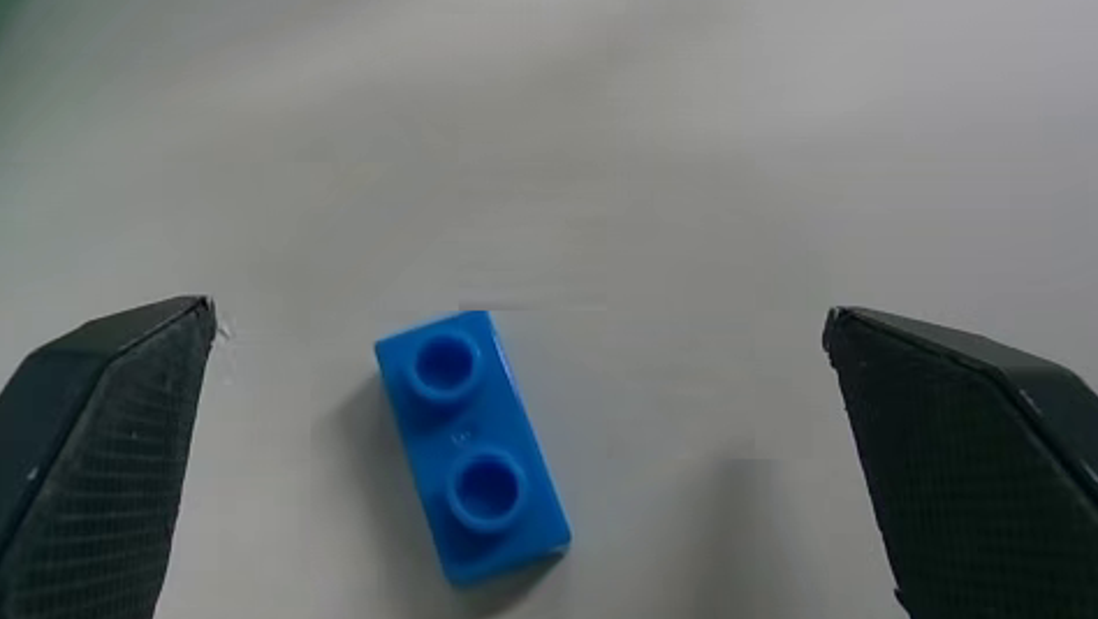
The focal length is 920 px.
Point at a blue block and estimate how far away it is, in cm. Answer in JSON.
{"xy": [471, 446], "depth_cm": 12.2}
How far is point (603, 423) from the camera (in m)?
0.13
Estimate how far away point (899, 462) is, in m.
0.09
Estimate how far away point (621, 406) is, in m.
0.13
